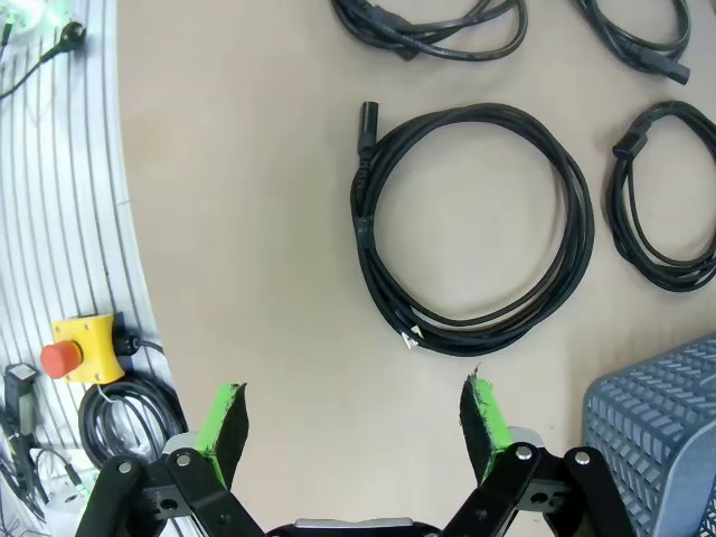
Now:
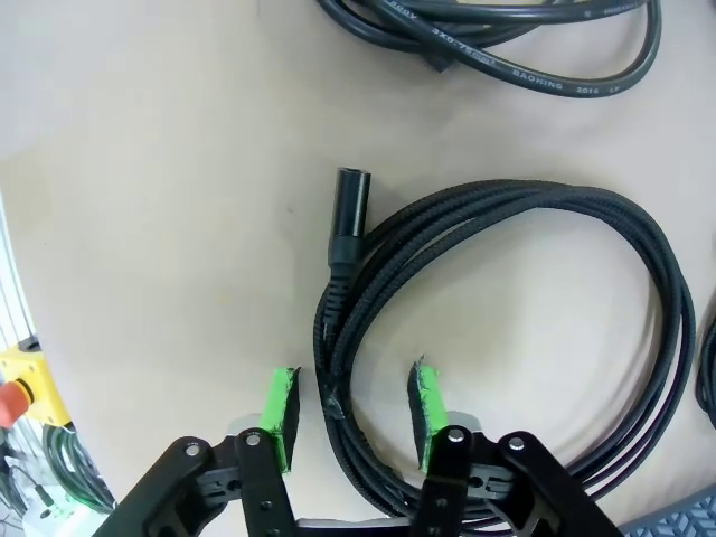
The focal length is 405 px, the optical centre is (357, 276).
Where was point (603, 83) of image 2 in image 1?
[492, 52]
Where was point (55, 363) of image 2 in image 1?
[148, 262]
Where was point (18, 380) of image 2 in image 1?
[71, 341]
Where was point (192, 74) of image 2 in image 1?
[274, 65]
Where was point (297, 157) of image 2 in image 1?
[336, 106]
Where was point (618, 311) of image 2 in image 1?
[536, 185]
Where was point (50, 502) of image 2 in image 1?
[78, 482]
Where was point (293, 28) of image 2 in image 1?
[331, 42]
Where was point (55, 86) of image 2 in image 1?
[175, 71]
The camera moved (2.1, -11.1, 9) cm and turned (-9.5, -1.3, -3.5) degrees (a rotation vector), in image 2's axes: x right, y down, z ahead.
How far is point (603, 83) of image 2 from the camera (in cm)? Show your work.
Match in image 1: (492, 52)
Lens distortion: too large to triangulate
Estimated depth ≈ 10.4 cm
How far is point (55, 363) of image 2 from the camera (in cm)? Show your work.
Match in image 1: (148, 262)
Lens distortion: too large to triangulate
Estimated depth ≈ 17.3 cm
